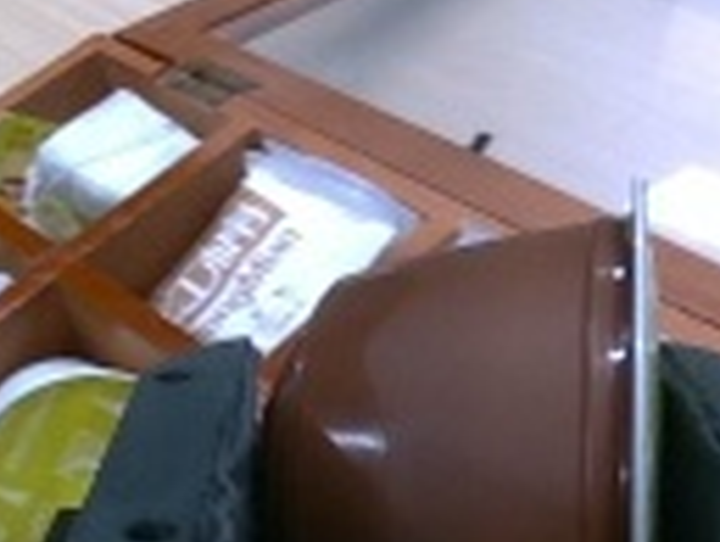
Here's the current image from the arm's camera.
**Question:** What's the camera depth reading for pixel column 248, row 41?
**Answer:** 0.354 m.

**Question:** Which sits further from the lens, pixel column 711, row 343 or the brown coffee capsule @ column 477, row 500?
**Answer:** Pixel column 711, row 343.

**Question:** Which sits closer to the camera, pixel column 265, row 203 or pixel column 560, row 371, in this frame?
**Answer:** Pixel column 560, row 371.

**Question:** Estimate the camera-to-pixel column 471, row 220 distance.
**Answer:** 0.262 m.

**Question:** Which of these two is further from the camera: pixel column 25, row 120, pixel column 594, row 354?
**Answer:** Pixel column 25, row 120.

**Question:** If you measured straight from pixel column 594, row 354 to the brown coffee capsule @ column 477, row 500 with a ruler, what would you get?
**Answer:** 0.013 m.

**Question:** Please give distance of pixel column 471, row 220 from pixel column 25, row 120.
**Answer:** 0.134 m.

